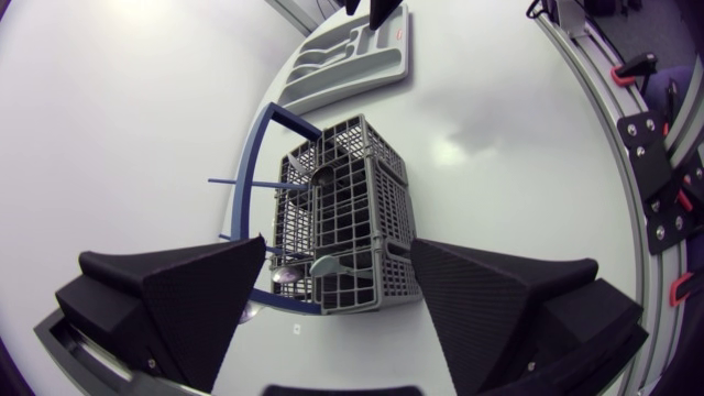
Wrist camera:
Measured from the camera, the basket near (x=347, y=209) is 26.0 cm away.
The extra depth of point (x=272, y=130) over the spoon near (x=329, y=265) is 47.9 cm.
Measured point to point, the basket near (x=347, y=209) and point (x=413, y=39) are 43.4 cm apart.
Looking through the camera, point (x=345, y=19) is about 73.0 cm away.
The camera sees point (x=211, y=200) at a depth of 67.8 cm.
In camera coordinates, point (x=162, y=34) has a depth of 58.4 cm.
